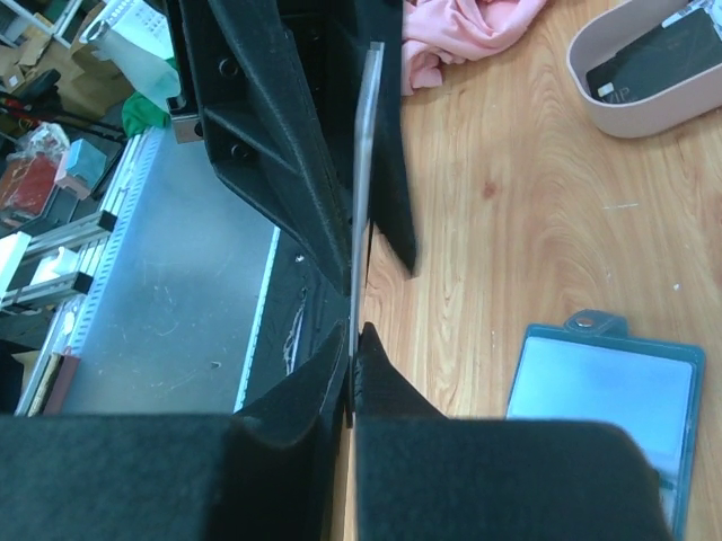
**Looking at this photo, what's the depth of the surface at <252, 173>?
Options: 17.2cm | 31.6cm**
17.2cm

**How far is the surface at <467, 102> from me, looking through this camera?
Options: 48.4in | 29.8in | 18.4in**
18.4in

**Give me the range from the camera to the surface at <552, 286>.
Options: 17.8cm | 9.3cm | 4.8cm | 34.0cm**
34.0cm

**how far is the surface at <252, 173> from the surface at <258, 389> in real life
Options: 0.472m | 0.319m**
0.319m

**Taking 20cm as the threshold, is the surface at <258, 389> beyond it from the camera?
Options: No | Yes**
Yes

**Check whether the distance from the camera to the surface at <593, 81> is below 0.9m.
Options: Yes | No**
Yes

